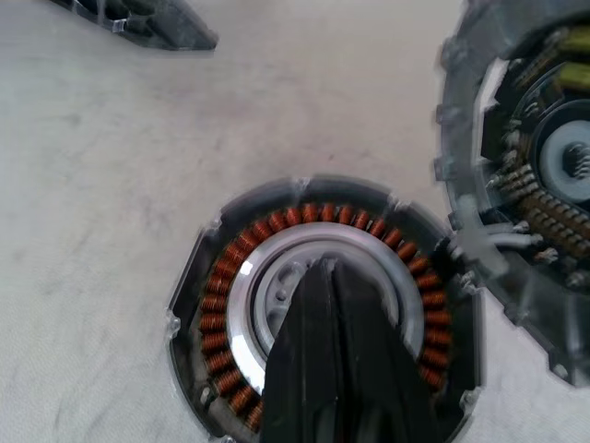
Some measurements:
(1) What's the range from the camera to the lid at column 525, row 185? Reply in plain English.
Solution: About 8.4 cm from the camera.
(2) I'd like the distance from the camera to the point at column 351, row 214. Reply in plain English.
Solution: Looks like 11.1 cm.
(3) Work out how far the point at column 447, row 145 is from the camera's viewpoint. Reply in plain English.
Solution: 10.5 cm, roughly.
